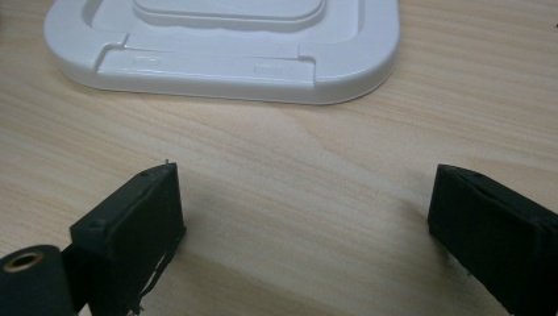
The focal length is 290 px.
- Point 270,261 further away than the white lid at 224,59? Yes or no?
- No
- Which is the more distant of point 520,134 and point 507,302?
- Point 520,134
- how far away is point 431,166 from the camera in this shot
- 4.3 in
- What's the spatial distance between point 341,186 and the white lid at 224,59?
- 2.8 in
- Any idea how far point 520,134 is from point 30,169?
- 7.8 in
